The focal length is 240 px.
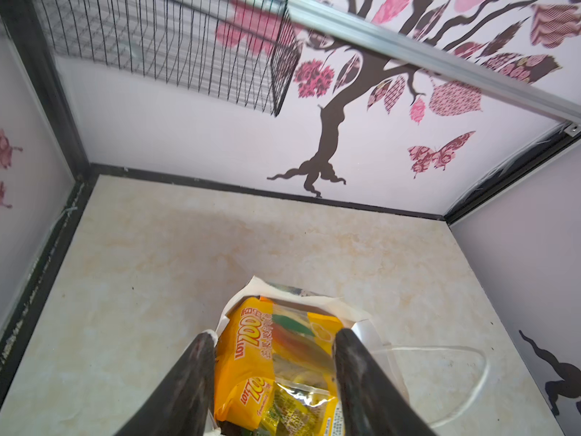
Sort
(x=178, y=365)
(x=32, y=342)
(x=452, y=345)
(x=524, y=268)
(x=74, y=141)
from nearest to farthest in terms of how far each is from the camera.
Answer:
1. (x=178, y=365)
2. (x=32, y=342)
3. (x=74, y=141)
4. (x=452, y=345)
5. (x=524, y=268)

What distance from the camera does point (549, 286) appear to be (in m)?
0.727

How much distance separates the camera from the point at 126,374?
0.386m

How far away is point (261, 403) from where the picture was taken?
0.722 ft

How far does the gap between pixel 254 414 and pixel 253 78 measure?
19.36 inches

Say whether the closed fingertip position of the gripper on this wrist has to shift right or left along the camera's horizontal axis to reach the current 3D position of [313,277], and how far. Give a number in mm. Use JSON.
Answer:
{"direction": "right", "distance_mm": 61}

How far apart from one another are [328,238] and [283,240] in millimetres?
137

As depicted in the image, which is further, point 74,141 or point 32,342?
point 74,141

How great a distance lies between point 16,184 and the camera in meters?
0.378

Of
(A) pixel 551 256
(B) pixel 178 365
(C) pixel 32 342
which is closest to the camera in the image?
(B) pixel 178 365

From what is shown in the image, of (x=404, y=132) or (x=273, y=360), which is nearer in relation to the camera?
(x=273, y=360)

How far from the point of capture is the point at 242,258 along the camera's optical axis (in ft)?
1.857

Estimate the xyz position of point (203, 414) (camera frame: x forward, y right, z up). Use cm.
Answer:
(8.4, -3.0, -6.2)

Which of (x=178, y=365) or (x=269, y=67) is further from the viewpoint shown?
(x=269, y=67)

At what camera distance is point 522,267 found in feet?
2.552

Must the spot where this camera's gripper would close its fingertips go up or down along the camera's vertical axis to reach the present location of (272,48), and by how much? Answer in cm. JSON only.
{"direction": "up", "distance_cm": 34.5}

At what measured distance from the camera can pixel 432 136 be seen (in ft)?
2.265

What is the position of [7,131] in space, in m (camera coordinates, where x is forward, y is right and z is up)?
(0.344, -0.444, 0.126)

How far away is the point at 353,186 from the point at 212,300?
53.2cm

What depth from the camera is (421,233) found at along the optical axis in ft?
2.796

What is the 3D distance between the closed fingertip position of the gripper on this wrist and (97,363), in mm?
448

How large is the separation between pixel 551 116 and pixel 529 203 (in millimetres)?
230

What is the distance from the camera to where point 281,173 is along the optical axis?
2.294ft

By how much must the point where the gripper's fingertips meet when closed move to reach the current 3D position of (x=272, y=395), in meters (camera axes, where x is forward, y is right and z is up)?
(0.127, -0.009, -0.101)

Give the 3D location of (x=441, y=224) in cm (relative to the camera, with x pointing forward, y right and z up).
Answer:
(92.4, 54.1, -1.9)

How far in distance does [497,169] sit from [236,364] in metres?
0.982

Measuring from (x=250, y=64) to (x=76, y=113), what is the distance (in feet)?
1.234
